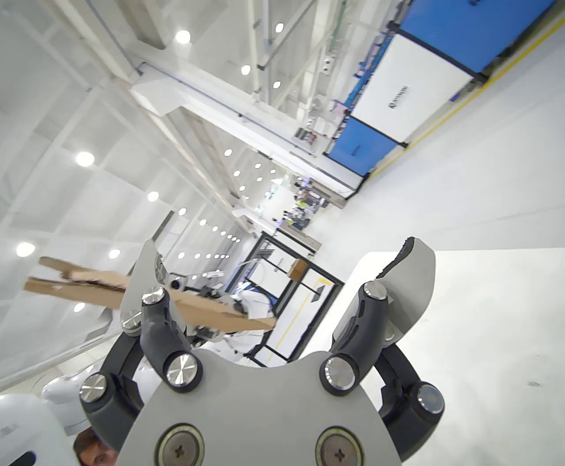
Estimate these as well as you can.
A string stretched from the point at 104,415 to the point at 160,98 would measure 343 cm.
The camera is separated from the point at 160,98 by 268 cm.
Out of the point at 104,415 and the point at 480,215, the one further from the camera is the point at 480,215.
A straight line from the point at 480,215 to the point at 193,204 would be 524 cm long.
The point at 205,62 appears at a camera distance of 339 cm.
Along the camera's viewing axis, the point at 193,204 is 530 cm out.
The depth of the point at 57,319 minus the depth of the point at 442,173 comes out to 161 cm.
